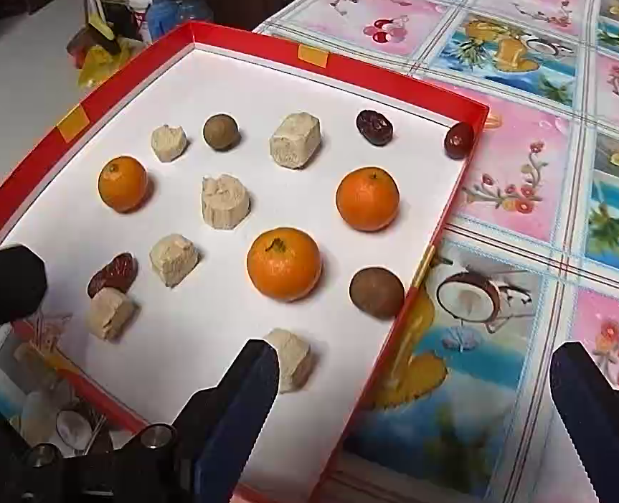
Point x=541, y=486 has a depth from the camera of 6.3 inches.
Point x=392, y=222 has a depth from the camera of 9.7 inches.
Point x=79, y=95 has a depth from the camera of 66.9 inches.
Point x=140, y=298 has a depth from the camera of 9.0 inches.
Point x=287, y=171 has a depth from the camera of 10.7 inches.
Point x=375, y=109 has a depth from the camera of 11.8 inches.
